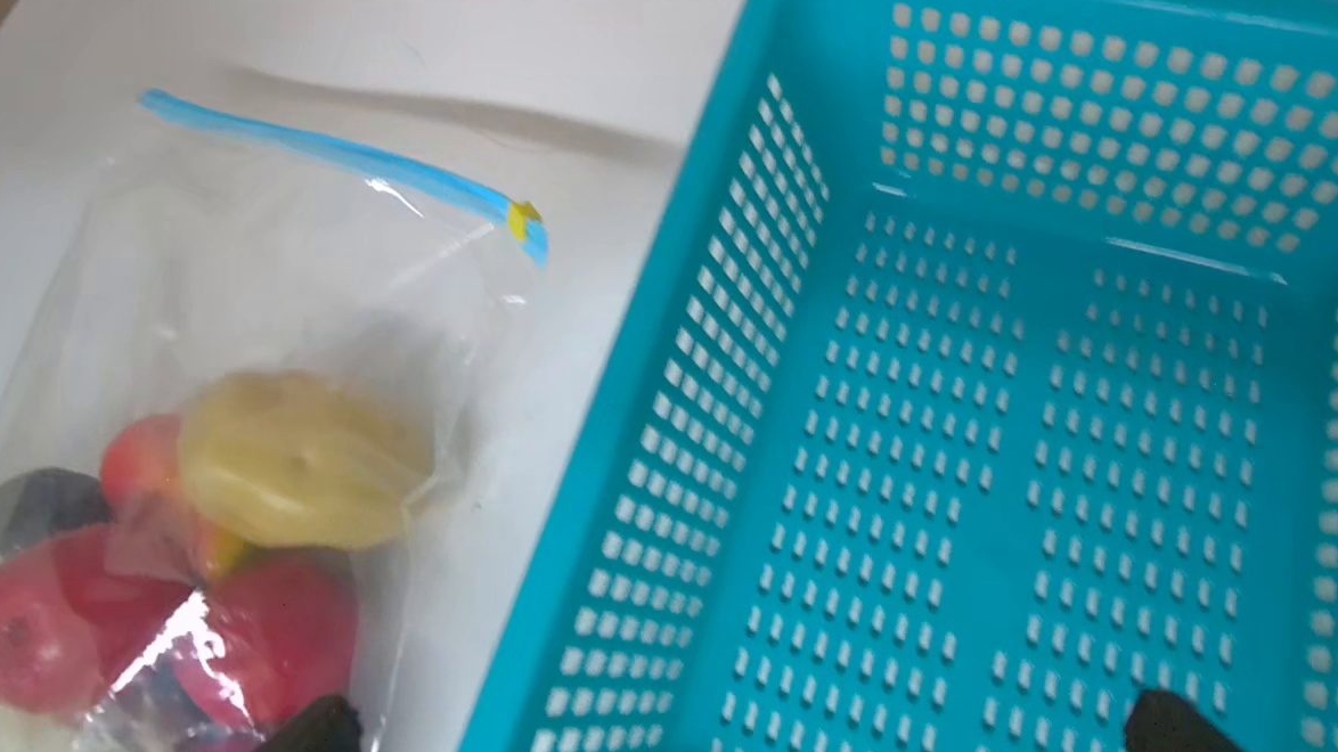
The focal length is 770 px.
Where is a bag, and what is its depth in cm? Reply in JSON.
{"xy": [287, 295], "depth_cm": 39.0}
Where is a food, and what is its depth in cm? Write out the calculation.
Position in the image: (302, 466)
Edges: (187, 414), (407, 515)
Span in pixels = √((407 - 187)² + (515 - 414)²) = 242 px
True span ≈ 9.3 cm
Depth = focal length × true span / span in pixels = 770 × 9.3 / 242 = 29.6 cm
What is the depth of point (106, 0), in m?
0.49
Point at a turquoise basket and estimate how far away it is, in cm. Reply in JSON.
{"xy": [1139, 357], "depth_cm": 31.1}
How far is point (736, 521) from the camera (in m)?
0.31
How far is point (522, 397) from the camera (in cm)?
35.1
